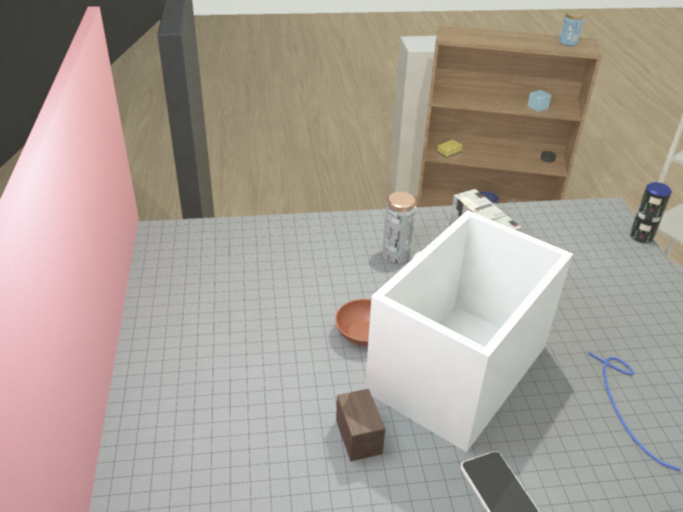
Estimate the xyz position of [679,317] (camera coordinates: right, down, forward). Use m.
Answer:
(0.667, 0.122, 1.374)

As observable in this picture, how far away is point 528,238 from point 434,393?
0.321 meters

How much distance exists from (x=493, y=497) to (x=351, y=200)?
2.427 metres

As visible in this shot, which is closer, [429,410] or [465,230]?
[429,410]

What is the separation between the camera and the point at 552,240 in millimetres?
1565

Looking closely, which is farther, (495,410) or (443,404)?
(495,410)

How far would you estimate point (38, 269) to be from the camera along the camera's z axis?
845 mm

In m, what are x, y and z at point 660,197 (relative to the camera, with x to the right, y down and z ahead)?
(0.681, -0.125, 1.486)

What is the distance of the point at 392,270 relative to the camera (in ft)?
4.808

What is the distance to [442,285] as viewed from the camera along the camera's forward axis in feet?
4.172

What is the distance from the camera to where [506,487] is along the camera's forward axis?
3.452 feet

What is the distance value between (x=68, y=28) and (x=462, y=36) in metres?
2.536

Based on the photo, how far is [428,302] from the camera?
1245 mm

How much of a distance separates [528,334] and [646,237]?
0.588 meters

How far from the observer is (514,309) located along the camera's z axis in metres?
1.287

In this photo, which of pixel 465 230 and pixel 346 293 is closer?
pixel 465 230

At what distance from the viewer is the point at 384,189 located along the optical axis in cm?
345.5
